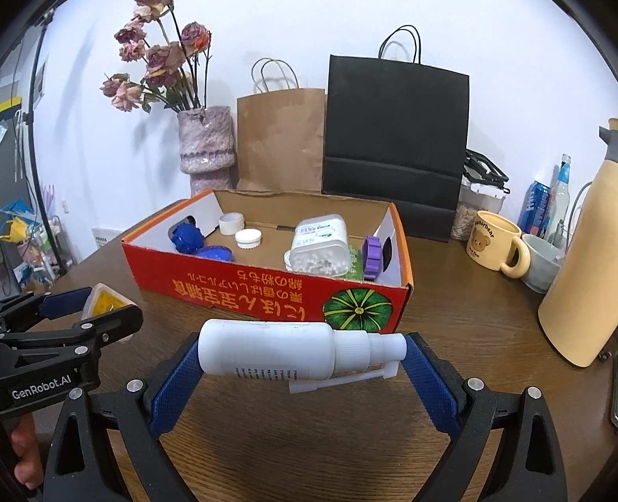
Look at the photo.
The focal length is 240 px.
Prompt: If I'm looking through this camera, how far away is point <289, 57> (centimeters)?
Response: 40.9 centimeters

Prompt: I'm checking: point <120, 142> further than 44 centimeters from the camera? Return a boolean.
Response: true

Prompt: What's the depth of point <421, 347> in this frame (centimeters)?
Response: 9.1 centimeters

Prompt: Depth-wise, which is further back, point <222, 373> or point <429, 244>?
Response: point <429, 244>

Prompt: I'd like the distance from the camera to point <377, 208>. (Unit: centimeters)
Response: 36.9 centimeters

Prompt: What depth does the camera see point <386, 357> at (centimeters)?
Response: 9.9 centimeters

